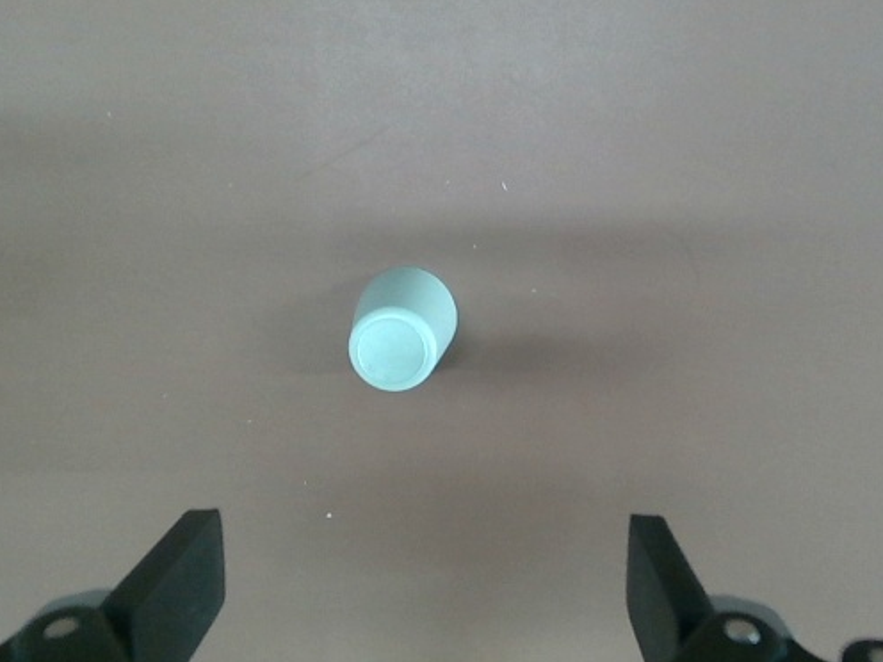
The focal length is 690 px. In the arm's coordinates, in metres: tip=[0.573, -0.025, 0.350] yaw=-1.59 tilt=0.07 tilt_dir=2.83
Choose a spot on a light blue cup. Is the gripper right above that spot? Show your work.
Light blue cup: at (405, 326)
Where the gripper would land: (468, 272)
Gap right in the image ≈ -0.039 m
Gap up in the image ≈ -0.019 m
Image right, in the arm's axes = (cos(yaw), sin(yaw)) = (cos(-1.59), sin(-1.59)) = (-0.019, -1.000)
Image up, in the arm's axes = (-sin(yaw), cos(yaw)) = (1.000, -0.019)
Move = gap right × image right + gap up × image up = -0.039 × (-0.019, -1.000) + (-0.019) × (1.000, -0.019) = (-0.018, 0.039) m
New position = tip + move = (0.573, -0.025) + (-0.018, 0.039) = (0.555, 0.014) m
Length of the move = √((-0.018)² + 0.039²) = 0.043 m
Lined up (within 0.02 m)? 0.043 ≥ 0.02, so no
